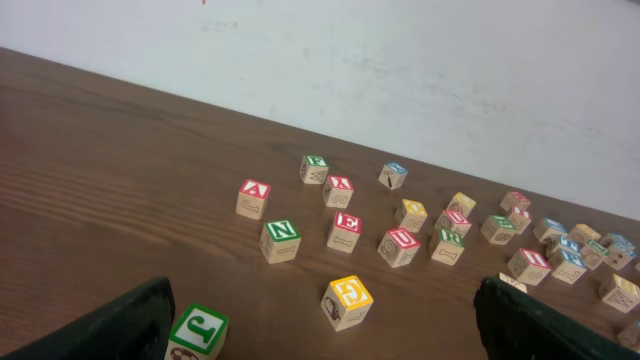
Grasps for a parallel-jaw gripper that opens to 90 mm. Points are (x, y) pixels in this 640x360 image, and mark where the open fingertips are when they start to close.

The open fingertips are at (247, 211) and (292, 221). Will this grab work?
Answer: No

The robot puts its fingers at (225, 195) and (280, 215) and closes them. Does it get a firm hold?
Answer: Yes

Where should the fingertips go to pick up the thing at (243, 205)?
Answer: [[229, 199], [273, 211]]

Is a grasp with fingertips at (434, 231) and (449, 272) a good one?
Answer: Yes

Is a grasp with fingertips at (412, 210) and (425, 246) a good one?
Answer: No

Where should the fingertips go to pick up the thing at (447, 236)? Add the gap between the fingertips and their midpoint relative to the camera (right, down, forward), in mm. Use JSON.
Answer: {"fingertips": [[422, 244], [462, 257]], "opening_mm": 53, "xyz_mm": [150, 88, 405]}

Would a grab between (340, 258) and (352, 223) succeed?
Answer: Yes

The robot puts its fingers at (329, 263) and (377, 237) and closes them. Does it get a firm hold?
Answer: No

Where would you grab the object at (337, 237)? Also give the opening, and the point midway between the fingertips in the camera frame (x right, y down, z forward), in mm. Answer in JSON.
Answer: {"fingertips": [[319, 230], [363, 244]], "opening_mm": 52, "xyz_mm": [21, 65, 371]}

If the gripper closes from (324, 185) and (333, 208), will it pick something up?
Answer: Yes

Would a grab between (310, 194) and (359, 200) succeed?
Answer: Yes

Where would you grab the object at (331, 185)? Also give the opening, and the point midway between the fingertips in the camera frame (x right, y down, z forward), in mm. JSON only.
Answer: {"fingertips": [[316, 194], [353, 199]], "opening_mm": 52, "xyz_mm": [17, 23, 437]}

